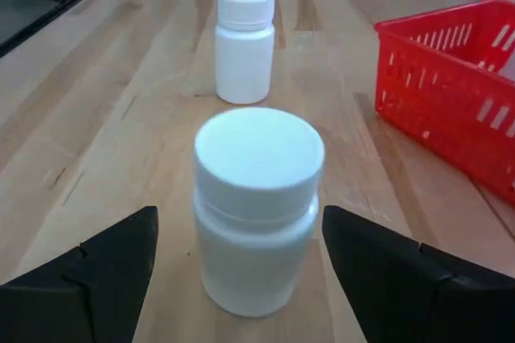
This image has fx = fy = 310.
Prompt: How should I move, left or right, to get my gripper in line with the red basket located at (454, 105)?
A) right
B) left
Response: A

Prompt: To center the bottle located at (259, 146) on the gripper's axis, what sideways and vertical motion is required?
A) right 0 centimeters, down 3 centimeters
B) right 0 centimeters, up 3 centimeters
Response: B

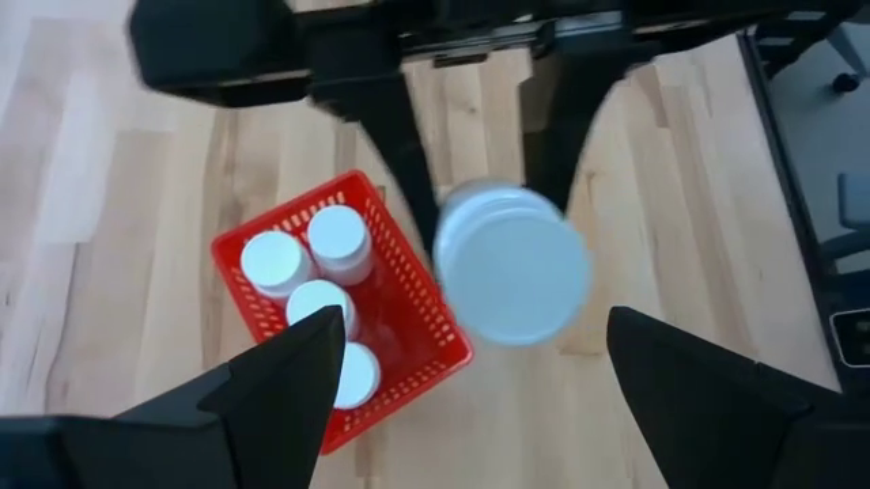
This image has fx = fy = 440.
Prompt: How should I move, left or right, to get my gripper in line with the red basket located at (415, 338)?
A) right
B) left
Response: B

